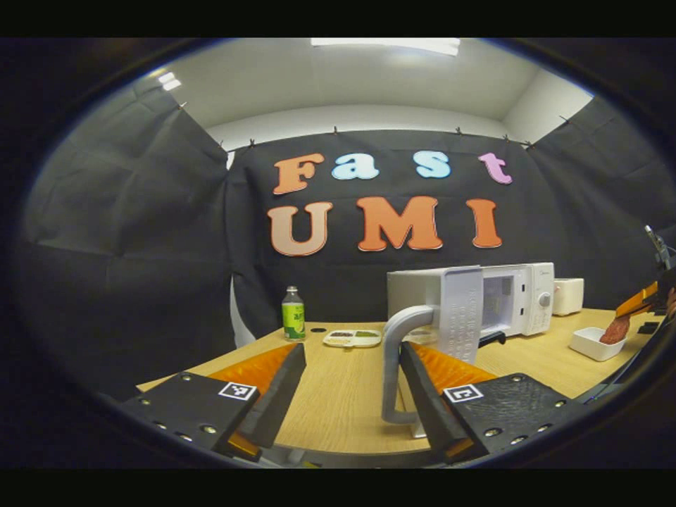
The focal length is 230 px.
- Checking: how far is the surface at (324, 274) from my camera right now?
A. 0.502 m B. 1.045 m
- B.
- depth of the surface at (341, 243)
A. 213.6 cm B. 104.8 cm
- B.
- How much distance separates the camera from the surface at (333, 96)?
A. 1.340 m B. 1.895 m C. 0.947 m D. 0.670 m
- B.
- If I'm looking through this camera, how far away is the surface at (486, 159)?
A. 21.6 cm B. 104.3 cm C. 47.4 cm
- B.
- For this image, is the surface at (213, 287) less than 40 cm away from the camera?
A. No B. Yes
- A.
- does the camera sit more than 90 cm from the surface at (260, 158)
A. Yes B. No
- A.
